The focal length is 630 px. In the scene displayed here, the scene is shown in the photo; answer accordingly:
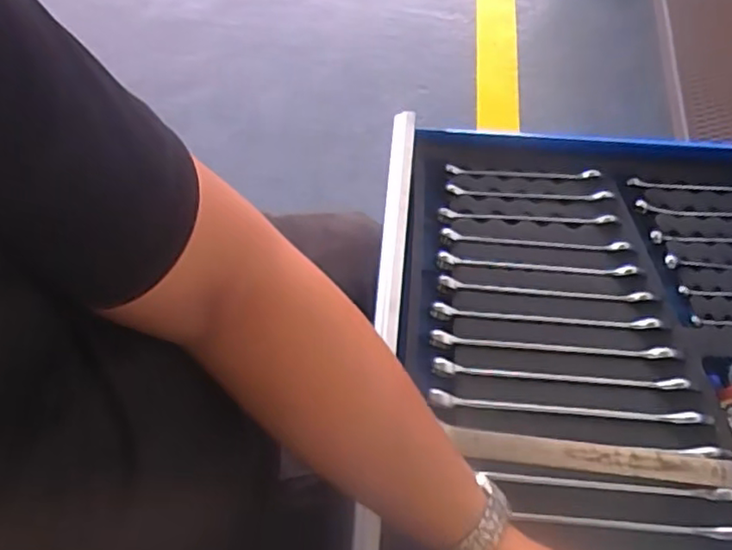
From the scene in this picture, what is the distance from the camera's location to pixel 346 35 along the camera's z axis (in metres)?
1.733

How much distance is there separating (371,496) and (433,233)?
0.907 ft

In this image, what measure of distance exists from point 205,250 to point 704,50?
139.0 centimetres

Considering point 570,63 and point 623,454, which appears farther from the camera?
point 570,63

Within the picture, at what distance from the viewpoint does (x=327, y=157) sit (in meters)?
1.669

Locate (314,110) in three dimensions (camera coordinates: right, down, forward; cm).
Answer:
(-13.7, -44.2, 168.7)

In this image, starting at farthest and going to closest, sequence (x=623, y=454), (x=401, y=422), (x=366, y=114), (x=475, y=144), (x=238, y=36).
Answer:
(x=238, y=36) → (x=366, y=114) → (x=475, y=144) → (x=623, y=454) → (x=401, y=422)

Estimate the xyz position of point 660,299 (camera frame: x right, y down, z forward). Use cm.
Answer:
(26.8, 2.2, 55.5)

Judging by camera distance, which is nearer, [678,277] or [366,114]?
[678,277]

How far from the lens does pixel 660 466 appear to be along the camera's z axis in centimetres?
49.3

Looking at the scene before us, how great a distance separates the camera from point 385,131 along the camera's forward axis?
159.6 centimetres

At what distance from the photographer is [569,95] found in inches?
69.86

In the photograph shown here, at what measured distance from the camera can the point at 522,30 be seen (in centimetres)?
177.4

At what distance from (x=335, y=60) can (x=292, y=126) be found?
21.9cm

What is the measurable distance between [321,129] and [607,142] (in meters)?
1.163

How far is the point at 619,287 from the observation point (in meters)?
0.560

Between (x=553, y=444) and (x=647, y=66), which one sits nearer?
(x=553, y=444)

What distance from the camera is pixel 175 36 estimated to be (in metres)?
1.837

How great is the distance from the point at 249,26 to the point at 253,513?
1.641 metres

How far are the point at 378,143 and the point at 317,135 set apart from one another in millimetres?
192

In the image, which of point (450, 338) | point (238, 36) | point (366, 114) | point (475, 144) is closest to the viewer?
point (450, 338)

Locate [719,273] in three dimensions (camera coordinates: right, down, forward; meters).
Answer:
(0.328, -0.002, 0.559)

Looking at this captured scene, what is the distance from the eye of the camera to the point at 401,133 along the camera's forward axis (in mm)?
585
